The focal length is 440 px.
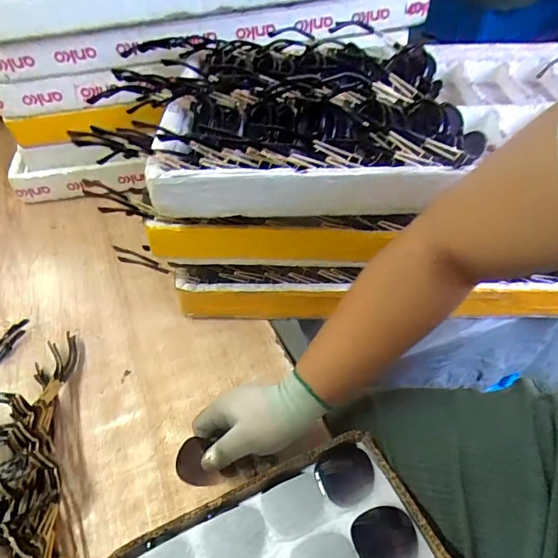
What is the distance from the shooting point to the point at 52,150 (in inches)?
31.40

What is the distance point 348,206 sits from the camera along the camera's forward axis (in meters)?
0.49

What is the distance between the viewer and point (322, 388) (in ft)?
1.50

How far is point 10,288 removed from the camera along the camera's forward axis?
2.304ft

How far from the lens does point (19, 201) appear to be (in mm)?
835

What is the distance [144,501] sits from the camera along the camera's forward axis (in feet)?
1.54

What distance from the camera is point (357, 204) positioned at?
19.24 inches

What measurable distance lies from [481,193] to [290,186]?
18.3 cm

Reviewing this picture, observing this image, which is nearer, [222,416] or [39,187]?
[222,416]

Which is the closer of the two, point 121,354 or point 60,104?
point 121,354

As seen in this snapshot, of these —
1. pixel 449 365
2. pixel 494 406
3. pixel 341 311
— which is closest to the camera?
pixel 341 311

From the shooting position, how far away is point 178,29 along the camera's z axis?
0.70 meters

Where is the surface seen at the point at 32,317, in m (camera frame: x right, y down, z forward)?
(-0.357, 0.056, 0.642)

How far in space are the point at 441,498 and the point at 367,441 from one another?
8.7cm

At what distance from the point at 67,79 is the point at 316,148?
1.561ft

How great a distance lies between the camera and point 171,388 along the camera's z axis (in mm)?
566

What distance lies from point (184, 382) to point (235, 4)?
1.921 ft

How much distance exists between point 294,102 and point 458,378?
50.1 cm

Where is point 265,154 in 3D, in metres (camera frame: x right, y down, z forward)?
(-0.014, -0.132, 0.471)

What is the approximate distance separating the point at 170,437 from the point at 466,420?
334 millimetres

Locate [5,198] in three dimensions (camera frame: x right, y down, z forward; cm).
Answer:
(-53.1, -15.5, 86.0)

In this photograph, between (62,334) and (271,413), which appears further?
(62,334)

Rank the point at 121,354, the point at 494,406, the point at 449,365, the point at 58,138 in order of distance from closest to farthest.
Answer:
the point at 494,406 → the point at 121,354 → the point at 449,365 → the point at 58,138
